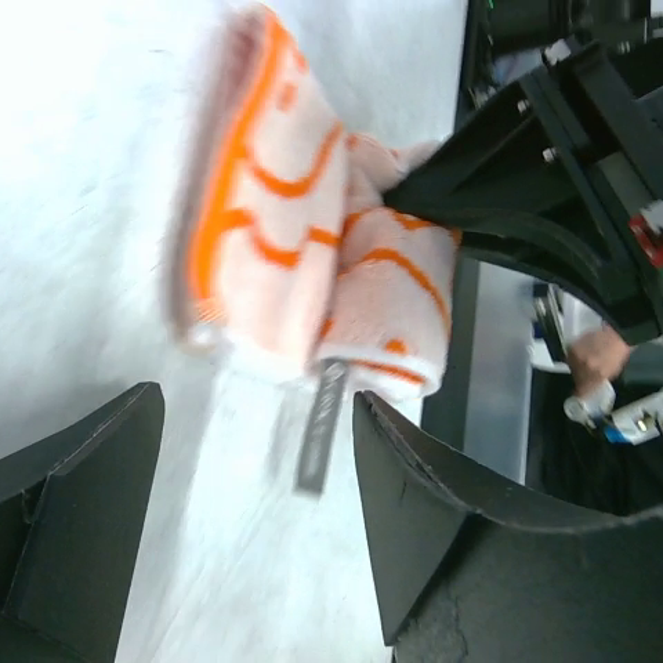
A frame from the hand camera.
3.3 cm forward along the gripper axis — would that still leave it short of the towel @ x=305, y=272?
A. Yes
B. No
A. Yes

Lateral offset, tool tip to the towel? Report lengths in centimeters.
right: 1.7 cm

